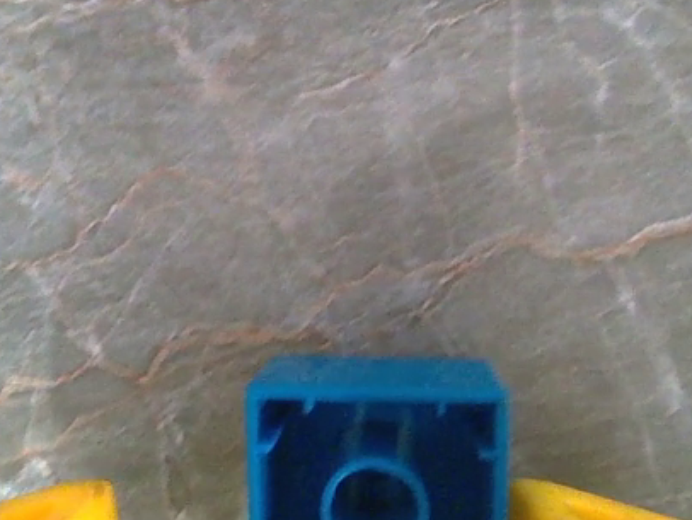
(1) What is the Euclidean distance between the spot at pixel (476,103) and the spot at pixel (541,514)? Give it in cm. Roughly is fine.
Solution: Straight line: 6 cm.
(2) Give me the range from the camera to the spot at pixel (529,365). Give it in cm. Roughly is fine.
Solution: Approximately 10 cm.
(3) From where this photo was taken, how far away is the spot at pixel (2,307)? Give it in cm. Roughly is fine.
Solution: The spot at pixel (2,307) sits about 11 cm away.
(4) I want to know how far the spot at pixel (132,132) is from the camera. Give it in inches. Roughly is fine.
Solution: I'd say 4 in.
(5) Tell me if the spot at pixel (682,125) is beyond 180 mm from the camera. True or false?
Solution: False
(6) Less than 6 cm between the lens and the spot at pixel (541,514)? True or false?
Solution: False
